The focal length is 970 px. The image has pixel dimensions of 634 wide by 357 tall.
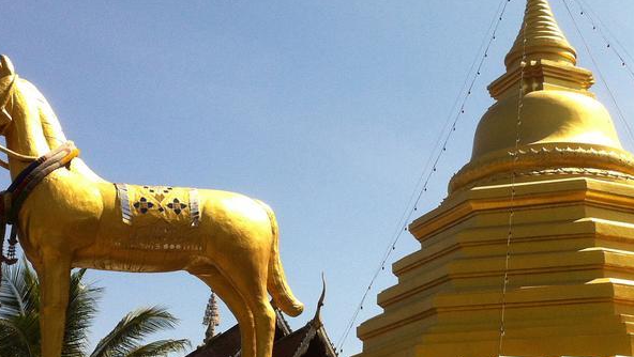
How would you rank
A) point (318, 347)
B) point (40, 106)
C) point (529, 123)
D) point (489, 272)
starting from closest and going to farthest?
point (40, 106)
point (489, 272)
point (529, 123)
point (318, 347)

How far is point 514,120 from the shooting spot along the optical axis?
14887 millimetres

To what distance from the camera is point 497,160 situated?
46.7 feet

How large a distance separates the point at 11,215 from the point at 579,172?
9383 millimetres

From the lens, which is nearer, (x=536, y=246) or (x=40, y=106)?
(x=40, y=106)

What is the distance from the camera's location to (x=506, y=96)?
1599 centimetres

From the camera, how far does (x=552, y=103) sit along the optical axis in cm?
1481

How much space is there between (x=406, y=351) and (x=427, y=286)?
1600mm

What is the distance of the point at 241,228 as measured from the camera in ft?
21.3

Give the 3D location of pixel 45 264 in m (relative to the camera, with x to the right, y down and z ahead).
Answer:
(-1.72, 0.54, 6.22)

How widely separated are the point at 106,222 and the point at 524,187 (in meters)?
8.18

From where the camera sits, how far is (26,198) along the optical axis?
623 centimetres

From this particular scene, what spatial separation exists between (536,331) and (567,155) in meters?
3.52

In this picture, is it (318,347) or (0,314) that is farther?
(318,347)

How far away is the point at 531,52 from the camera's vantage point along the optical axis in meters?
16.4

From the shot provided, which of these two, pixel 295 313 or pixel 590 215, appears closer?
pixel 295 313

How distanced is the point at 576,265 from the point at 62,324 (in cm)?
751

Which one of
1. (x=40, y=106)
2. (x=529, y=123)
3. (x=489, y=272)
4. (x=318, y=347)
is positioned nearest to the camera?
(x=40, y=106)

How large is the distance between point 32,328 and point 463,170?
6646 millimetres

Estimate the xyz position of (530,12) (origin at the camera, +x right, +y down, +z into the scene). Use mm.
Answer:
(3841, -2991, 17138)

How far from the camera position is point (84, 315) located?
14.2 meters

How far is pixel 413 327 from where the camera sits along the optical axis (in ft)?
40.4

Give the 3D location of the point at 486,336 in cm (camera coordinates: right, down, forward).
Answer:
(200, 185, 1139)
